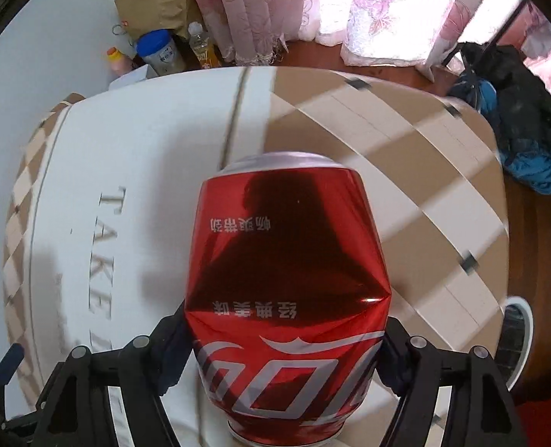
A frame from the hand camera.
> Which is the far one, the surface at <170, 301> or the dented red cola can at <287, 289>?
the surface at <170, 301>
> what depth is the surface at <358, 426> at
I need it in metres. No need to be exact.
0.10 metres
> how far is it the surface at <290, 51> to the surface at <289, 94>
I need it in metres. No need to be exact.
0.73 metres
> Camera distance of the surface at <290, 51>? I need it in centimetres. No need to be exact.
66 centimetres
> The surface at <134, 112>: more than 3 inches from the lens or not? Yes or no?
yes
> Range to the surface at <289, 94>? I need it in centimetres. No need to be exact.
14 centimetres
